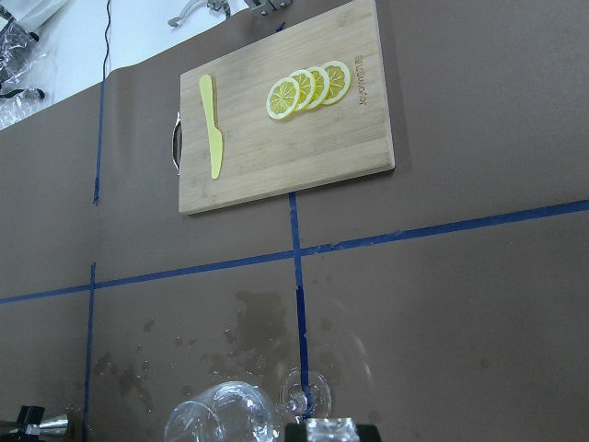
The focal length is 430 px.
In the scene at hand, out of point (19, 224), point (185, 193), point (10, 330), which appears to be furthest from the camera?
point (19, 224)

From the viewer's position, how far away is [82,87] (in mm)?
1044

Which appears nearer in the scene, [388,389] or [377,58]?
[388,389]

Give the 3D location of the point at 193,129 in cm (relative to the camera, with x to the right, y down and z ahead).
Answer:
(-15.8, -14.0, 66.0)

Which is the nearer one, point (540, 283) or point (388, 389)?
point (540, 283)

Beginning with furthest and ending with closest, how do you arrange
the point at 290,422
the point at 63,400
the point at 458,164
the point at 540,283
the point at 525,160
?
the point at 63,400 > the point at 290,422 > the point at 458,164 > the point at 525,160 > the point at 540,283

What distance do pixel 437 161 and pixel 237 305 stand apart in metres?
0.316

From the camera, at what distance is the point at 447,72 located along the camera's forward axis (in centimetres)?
50.1

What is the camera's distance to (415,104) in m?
0.512

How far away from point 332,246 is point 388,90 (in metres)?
0.207

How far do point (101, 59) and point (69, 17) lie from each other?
0.785 feet

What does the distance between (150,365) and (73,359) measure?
18.1 cm

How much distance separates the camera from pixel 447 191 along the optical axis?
0.475m

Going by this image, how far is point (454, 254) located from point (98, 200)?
24.09 inches

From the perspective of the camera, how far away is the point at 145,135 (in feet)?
2.420

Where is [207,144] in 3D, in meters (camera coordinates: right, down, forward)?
(-0.133, -0.114, 0.640)

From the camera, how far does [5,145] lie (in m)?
0.966

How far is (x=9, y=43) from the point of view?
3.730 feet

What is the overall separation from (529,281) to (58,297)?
0.750m

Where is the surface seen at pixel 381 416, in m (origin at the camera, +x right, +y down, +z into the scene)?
(0.093, 0.214, 0.462)

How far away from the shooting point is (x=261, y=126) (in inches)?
23.49

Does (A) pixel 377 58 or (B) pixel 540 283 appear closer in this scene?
(B) pixel 540 283

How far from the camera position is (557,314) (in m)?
0.404
